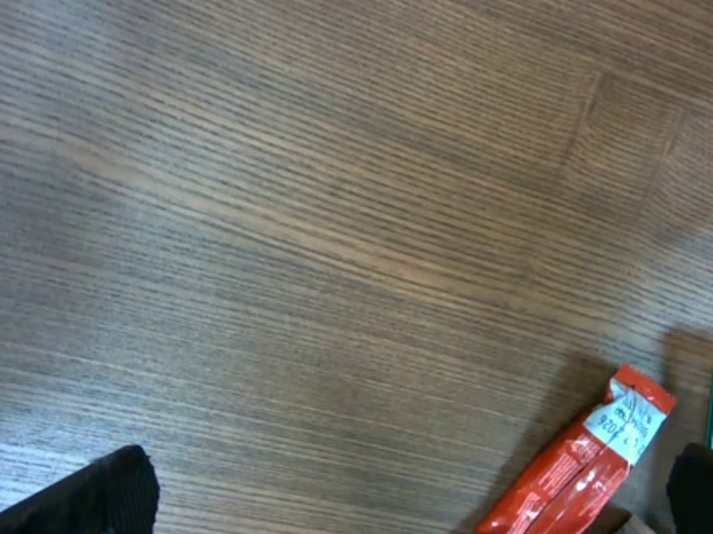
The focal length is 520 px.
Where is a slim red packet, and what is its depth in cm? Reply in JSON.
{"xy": [548, 507], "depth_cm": 19.8}
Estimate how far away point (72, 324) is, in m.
0.175
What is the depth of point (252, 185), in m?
0.178
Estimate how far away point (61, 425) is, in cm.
17.8
